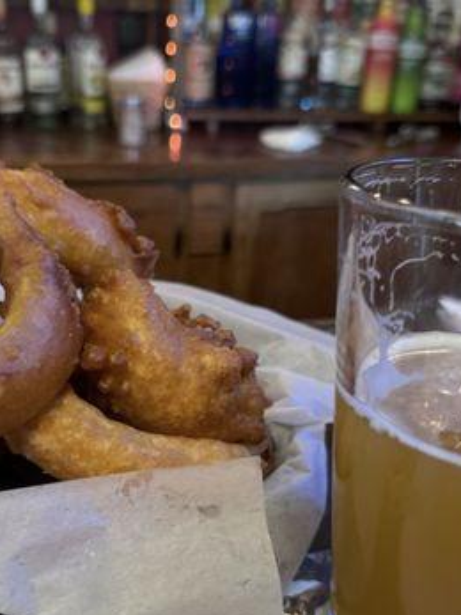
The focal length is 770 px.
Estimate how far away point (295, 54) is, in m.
2.47
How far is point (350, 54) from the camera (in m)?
2.54
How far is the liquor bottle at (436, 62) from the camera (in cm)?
260.0
